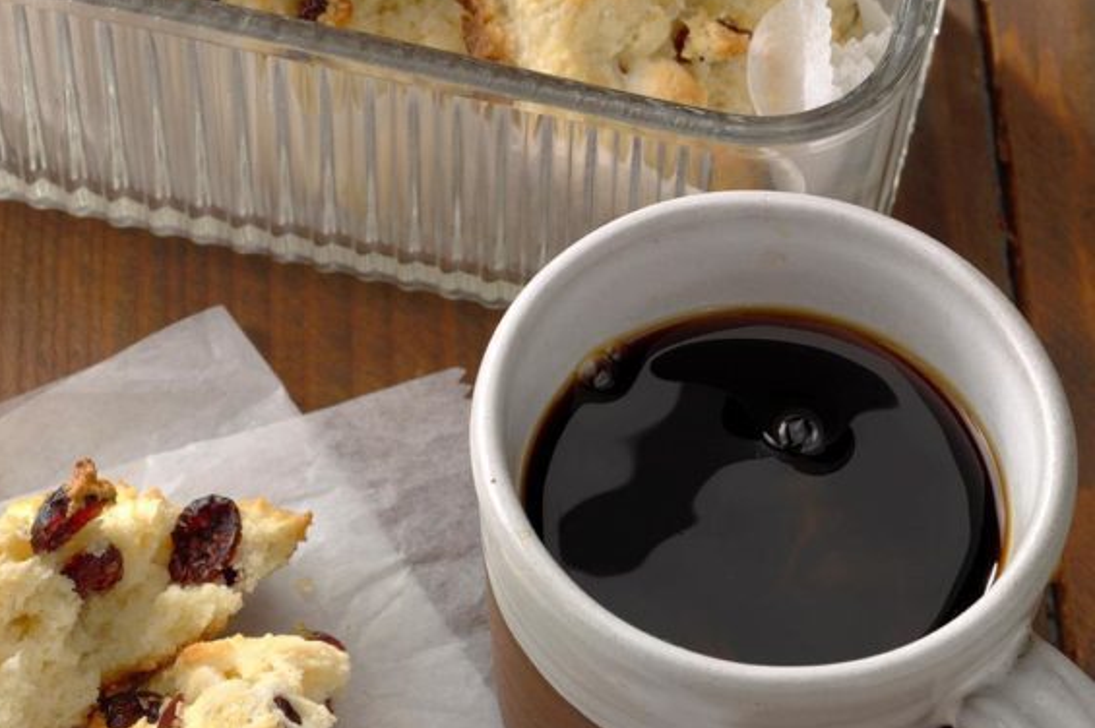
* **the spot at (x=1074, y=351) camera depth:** 59.5 cm
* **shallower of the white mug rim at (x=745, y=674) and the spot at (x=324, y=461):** the white mug rim at (x=745, y=674)
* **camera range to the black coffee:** 50.3 cm
